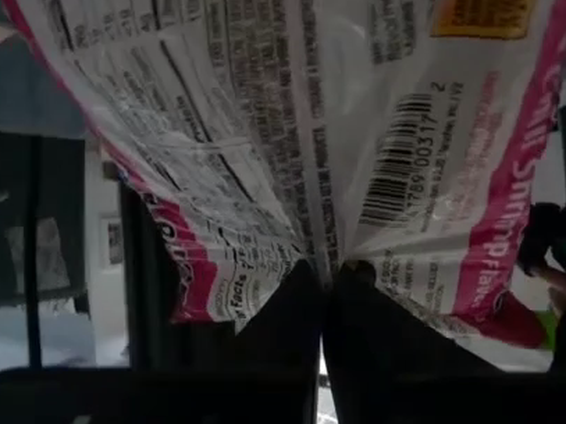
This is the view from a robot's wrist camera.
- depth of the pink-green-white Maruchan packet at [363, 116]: 3.7in
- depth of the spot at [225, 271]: 4.6in
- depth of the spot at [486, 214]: 4.2in
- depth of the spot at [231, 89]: 3.7in
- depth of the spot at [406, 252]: 4.3in
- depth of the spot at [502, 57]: 3.6in
